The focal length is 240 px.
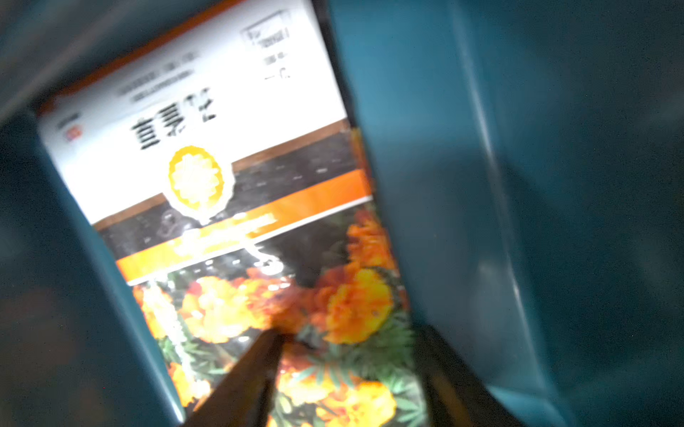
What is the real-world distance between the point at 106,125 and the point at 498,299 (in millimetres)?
162

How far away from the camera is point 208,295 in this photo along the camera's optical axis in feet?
0.311

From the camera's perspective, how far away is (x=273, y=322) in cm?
9.4

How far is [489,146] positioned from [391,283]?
6.0cm

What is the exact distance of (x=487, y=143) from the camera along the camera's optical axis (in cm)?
8.8

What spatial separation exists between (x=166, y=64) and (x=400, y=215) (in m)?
0.098

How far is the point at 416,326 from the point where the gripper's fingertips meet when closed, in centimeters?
3.0

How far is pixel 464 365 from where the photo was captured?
2.84 inches

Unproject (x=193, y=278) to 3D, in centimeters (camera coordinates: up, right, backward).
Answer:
(-2.5, -5.9, -9.5)

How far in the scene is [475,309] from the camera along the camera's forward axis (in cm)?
9.7

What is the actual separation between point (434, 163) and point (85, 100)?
0.131 metres

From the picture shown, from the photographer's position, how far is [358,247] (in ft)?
0.296

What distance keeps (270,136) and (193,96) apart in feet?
0.098

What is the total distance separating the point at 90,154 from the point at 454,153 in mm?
137

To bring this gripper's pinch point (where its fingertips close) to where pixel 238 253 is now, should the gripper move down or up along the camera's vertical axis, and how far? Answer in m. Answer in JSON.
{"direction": "up", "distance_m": 0.035}

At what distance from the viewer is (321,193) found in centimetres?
8.6

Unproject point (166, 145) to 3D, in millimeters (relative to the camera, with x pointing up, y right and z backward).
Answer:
(22, -64, -87)

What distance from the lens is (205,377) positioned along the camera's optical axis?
0.101m

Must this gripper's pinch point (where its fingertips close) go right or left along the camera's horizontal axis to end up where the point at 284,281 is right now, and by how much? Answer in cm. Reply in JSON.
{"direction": "left", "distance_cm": 2.3}

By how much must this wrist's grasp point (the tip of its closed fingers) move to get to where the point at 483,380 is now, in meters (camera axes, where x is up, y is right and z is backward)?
(-0.017, 0.059, -0.006)

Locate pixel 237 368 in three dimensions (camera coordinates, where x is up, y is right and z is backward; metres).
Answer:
(-0.044, -0.032, -0.071)

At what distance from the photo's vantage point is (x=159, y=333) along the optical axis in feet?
0.330
